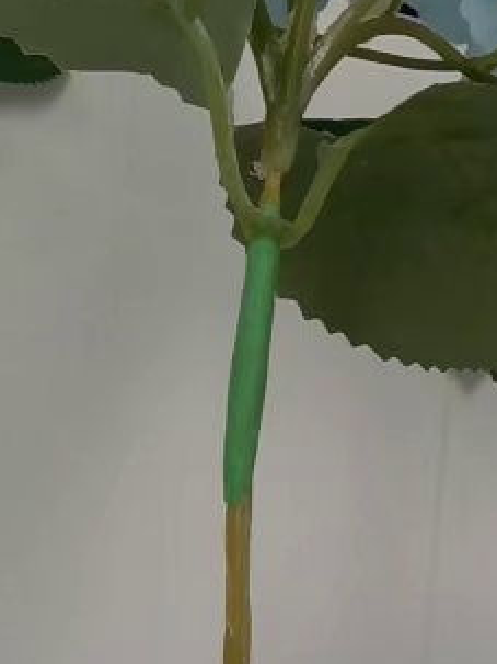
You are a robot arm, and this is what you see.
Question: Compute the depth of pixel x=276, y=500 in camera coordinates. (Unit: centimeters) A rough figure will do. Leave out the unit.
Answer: 31

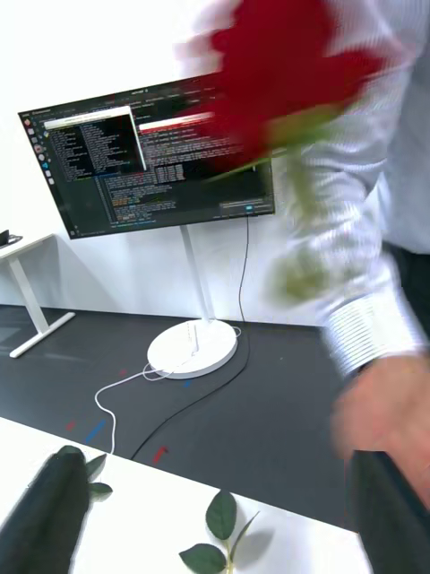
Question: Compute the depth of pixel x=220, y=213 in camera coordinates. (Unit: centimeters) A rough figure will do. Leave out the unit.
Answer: 174

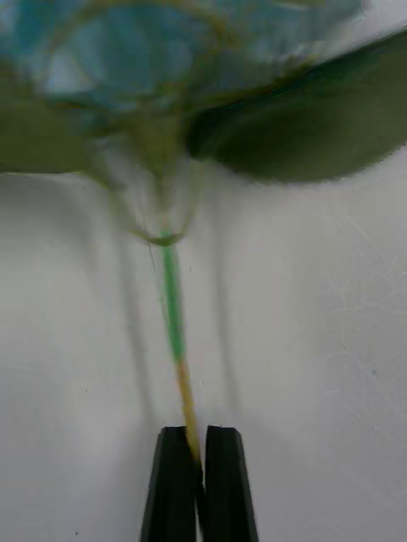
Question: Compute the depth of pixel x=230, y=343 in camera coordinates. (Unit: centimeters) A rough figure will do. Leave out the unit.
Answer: 12

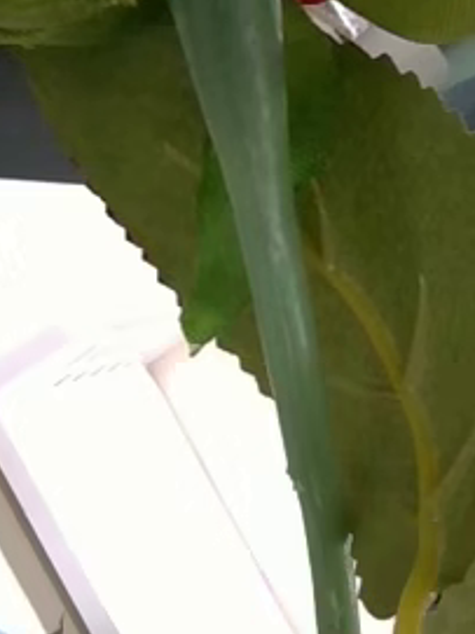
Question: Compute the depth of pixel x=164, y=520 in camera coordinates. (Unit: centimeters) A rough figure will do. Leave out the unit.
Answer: 76

